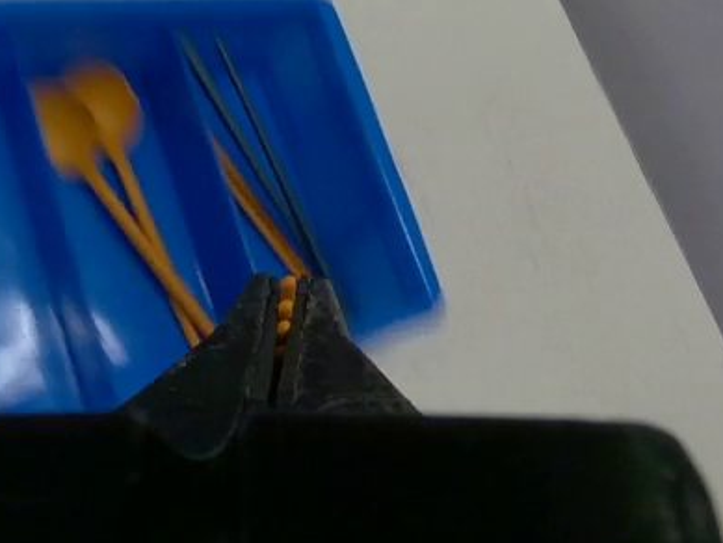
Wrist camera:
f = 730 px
Comparing how far the point at (348, 134) and the orange stick seen at (285, 300) are from the camera, the farther is the point at (348, 134).
The distance between the lens and the point at (640, 2) is 68.9 cm.
In this image, the depth of the point at (508, 132) is roughly 58.8 cm.
Between the point at (268, 52) and the point at (606, 108), the one lying at greater depth is the point at (606, 108).
